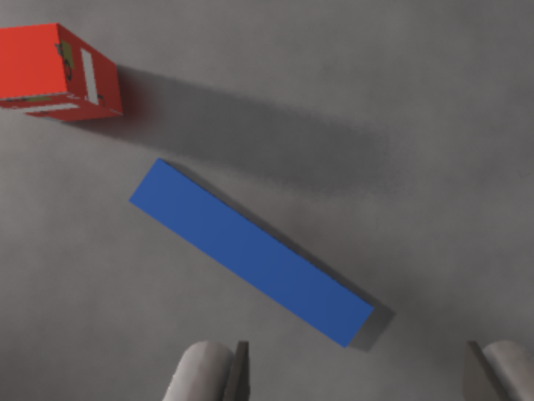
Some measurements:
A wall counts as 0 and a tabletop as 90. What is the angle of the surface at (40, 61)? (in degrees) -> 90°
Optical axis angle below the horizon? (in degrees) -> 88°
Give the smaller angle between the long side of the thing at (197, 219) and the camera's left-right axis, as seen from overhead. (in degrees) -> 35°
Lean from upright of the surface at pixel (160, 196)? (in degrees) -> 90°
